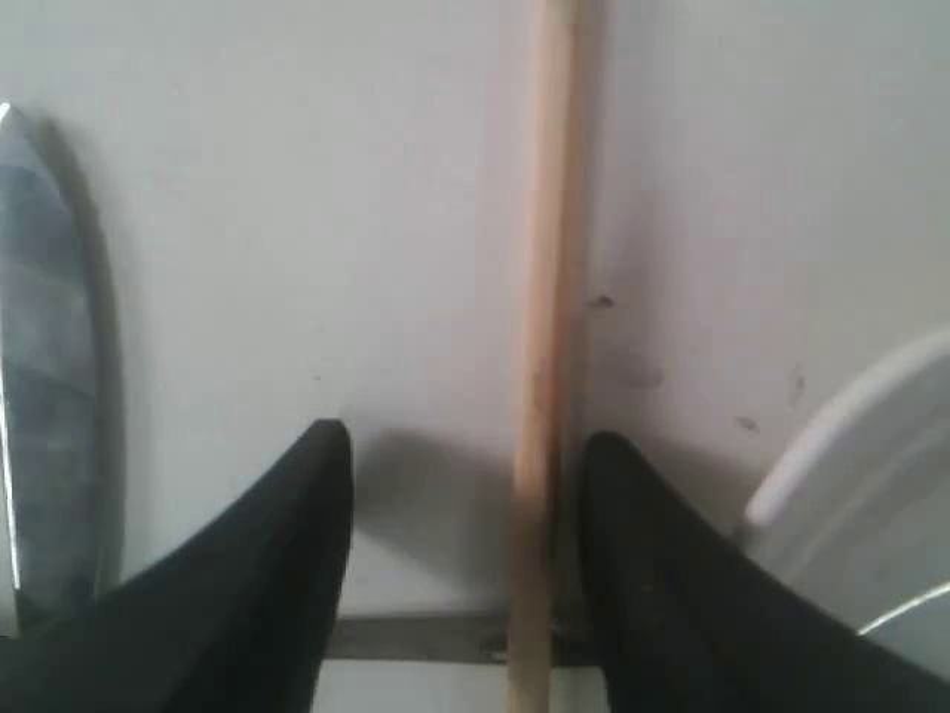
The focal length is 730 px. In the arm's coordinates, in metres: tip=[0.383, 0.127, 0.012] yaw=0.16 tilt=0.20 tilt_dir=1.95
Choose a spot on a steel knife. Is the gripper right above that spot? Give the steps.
Steel knife: pixel (46, 373)
Spot straight below the gripper: (470, 507)
Offset right in the picture ≈ -0.072 m
Offset up in the picture ≈ 0.021 m
Picture right, in the arm's axes = (cos(yaw), sin(yaw)) = (cos(0.16), sin(0.16)) = (0.987, 0.159)
Picture up, in the arm's axes = (-sin(yaw), cos(yaw)) = (-0.159, 0.987)
Move = offset right × picture right + offset up × picture up = -0.072 × (0.987, 0.159) + 0.021 × (-0.159, 0.987) = (-0.074, 0.009) m
Target = tip + move = (0.383, 0.127) + (-0.074, 0.009) = (0.309, 0.136) m
Distance to move = √((-0.074)² + 0.009²) = 0.075 m
Lined up (within 0.02 m)? 0.075 ≥ 0.02, so no
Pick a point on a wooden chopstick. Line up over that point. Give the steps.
Wooden chopstick: pixel (544, 297)
Spot straight below the gripper: (470, 507)
Offset right in the picture ≈ 0.011 m
Offset up in the picture ≈ 0.036 m
Picture right, in the arm's axes = (cos(yaw), sin(yaw)) = (cos(0.16), sin(0.16)) = (0.987, 0.159)
Picture up, in the arm's axes = (-sin(yaw), cos(yaw)) = (-0.159, 0.987)
Move = offset right × picture right + offset up × picture up = 0.011 × (0.987, 0.159) + 0.036 × (-0.159, 0.987) = (0.005, 0.037) m
Target = tip + move = (0.383, 0.127) + (0.005, 0.037) = (0.388, 0.164) m
Distance to move = √(0.005² + 0.037²) = 0.037 m
Already lined up (within 0.02 m)? 0.037 ≥ 0.02, so no
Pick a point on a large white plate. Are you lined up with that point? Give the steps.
Large white plate: pixel (870, 438)
Spot straight below the gripper: (470, 507)
Offset right in the picture ≈ 0.062 m
Offset up in the picture ≈ 0.015 m
Picture right, in the arm's axes = (cos(yaw), sin(yaw)) = (cos(0.16), sin(0.16)) = (0.987, 0.159)
Picture up, in the arm's axes = (-sin(yaw), cos(yaw)) = (-0.159, 0.987)
Move = offset right × picture right + offset up × picture up = 0.062 × (0.987, 0.159) + 0.015 × (-0.159, 0.987) = (0.059, 0.025) m
Target = tip + move = (0.383, 0.127) + (0.059, 0.025) = (0.442, 0.152) m
Distance to move = √(0.059² + 0.025²) = 0.064 m
Lined up (within 0.02 m)? 0.064 ≥ 0.02, so no
